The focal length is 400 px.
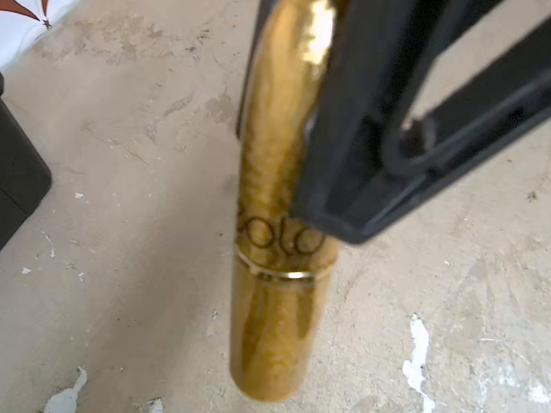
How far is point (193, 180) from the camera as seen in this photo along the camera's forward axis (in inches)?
13.43

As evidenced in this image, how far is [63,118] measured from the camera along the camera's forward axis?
422 millimetres

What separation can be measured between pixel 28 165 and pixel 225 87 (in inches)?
7.43

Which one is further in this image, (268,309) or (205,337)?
(205,337)

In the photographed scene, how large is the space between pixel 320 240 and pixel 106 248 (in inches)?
11.18

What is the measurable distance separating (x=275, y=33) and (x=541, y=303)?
255mm

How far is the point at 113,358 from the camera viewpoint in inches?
10.16

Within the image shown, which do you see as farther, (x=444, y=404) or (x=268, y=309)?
(x=444, y=404)

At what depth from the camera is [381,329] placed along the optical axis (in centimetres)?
24.4

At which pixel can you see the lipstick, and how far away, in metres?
(276, 317), 0.073 metres

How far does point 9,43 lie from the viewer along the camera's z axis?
0.547m

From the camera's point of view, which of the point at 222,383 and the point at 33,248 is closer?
the point at 222,383

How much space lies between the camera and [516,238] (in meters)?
0.266

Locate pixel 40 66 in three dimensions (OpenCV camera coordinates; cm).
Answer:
(-28.2, -15.7, 49.2)

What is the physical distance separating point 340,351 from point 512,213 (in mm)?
151

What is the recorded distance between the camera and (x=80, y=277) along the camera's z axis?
29.9 cm

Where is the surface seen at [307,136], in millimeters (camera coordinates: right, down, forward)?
(4, -9, 56)

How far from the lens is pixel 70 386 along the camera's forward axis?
0.251 meters
